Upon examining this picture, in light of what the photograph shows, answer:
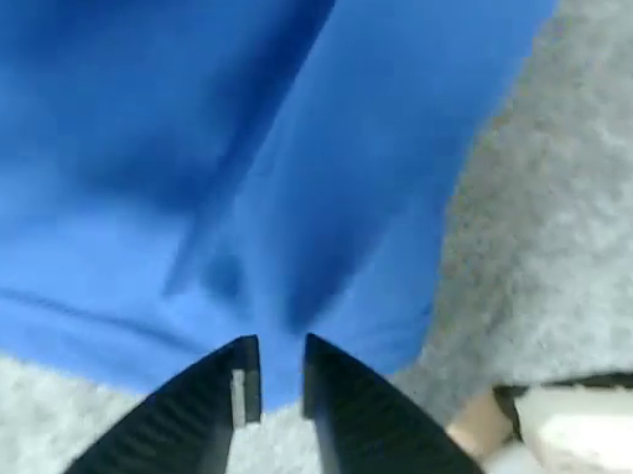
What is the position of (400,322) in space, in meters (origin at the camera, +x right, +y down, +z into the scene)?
(0.023, 0.024, 0.156)

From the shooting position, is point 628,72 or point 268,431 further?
point 268,431

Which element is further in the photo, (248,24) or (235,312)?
(235,312)

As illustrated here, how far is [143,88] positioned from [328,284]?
0.067 metres

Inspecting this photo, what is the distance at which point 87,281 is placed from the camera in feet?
0.445

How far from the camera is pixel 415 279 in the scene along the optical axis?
149mm

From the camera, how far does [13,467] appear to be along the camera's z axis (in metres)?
0.167

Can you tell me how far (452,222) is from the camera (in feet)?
0.463

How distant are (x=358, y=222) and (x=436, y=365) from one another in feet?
0.184

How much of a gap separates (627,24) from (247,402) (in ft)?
0.372

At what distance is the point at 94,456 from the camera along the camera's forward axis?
89 millimetres

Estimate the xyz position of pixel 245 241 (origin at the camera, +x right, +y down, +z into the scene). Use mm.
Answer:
(-17, 1, 136)

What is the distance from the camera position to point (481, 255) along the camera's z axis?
0.147 meters

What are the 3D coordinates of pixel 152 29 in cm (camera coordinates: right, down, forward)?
(-3.1, -3.9, 10.5)

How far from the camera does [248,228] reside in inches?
5.25

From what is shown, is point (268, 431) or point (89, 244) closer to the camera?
point (89, 244)

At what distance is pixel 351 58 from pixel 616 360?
0.129 metres

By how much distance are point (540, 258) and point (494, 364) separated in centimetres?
3.9

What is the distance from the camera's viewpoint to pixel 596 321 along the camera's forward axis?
0.547 ft

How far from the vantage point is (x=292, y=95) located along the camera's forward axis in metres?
0.118

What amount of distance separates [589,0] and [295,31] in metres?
0.060
